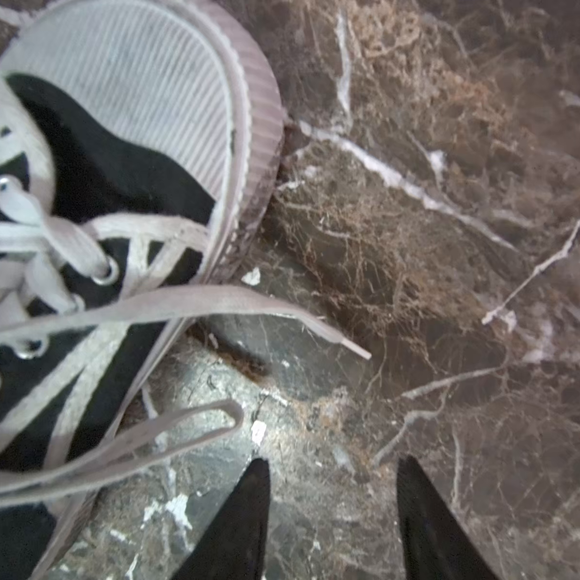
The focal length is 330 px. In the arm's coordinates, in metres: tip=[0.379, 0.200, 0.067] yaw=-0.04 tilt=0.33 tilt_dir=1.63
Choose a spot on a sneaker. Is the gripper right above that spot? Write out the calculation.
Sneaker: pixel (84, 224)
Where the gripper would land: (333, 391)
Error right in the image ≈ -0.074 m
Error up in the image ≈ 0.069 m
Image right, in the arm's axes = (cos(yaw), sin(yaw)) = (cos(-0.04), sin(-0.04)) = (0.999, -0.040)
Image up, in the arm's axes = (-sin(yaw), cos(yaw)) = (0.040, 0.999)
Move = error right × image right + error up × image up = -0.074 × (0.999, -0.040) + 0.069 × (0.040, 0.999) = (-0.071, 0.072) m
Goal = tip + move = (0.379, 0.200) + (-0.071, 0.072) = (0.308, 0.272) m
Distance to move = √((-0.071)² + 0.072²) = 0.101 m
Lined up (within 0.02 m)? 0.101 ≥ 0.02, so no
